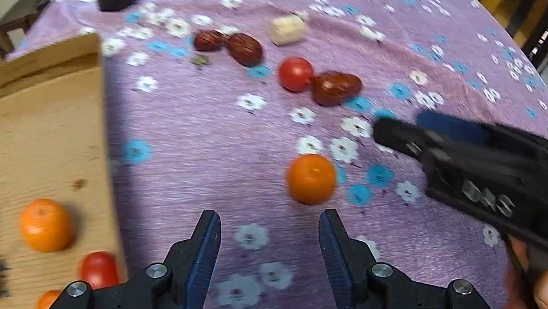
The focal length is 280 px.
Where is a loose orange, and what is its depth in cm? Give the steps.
Location: (311, 179)
Edges: (285, 179), (337, 179)
Size in the image = 337 − 285 = 52 px
Physical size ≈ 3.3 cm
Depth = focal length × physical size ÷ size in the image = 280 × 3.3 ÷ 52 = 17.8 cm
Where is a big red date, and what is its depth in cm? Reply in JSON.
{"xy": [336, 88], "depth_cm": 22.3}
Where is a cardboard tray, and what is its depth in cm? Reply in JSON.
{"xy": [33, 138], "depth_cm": 18.1}
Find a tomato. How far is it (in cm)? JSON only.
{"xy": [99, 270], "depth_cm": 12.1}
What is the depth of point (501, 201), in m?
0.072
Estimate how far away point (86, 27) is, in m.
0.268
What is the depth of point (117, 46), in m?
0.260
